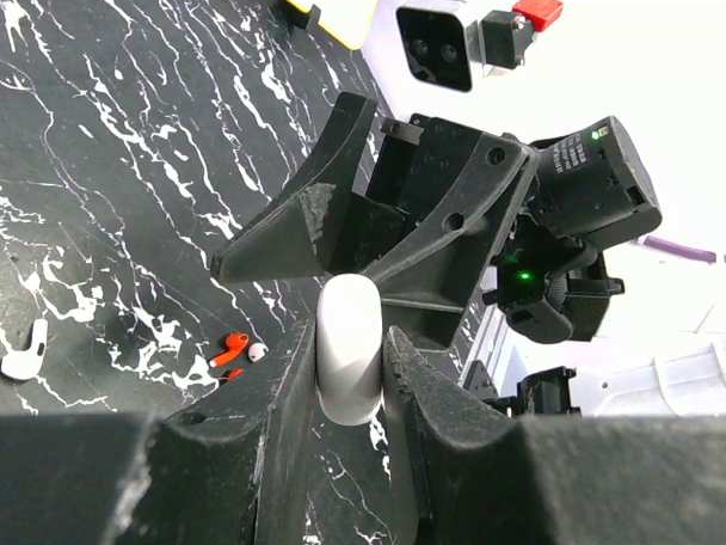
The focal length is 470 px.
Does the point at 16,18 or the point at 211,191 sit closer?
the point at 16,18

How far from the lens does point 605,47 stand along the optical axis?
0.58 m

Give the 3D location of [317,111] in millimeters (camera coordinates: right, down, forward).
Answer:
(-52, -180, 523)

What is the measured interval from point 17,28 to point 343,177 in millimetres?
227

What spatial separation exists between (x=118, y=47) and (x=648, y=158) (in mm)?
621

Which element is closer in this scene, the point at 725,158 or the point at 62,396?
the point at 62,396

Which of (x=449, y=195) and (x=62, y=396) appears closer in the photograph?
(x=449, y=195)

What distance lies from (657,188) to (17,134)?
27.44 inches

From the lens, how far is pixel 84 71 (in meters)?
0.31

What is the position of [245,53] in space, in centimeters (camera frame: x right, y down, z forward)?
(-11.5, -21.3, 45.1)

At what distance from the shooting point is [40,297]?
0.25 metres

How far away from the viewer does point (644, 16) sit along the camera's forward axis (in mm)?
550

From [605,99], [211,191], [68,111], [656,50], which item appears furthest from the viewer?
[605,99]

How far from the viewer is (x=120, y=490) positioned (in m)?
0.04

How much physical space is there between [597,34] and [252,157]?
0.46 meters

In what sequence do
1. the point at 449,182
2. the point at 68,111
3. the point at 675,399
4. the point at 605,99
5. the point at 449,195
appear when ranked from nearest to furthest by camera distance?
the point at 449,195
the point at 449,182
the point at 68,111
the point at 675,399
the point at 605,99

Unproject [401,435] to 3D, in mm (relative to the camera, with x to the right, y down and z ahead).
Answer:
(6, 27, 78)

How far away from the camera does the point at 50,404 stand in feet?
0.78

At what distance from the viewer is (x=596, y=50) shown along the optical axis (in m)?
0.58

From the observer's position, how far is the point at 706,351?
408 millimetres

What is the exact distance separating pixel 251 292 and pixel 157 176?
110 millimetres

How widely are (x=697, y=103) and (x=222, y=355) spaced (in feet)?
2.02

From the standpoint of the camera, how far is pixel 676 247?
1.071 ft
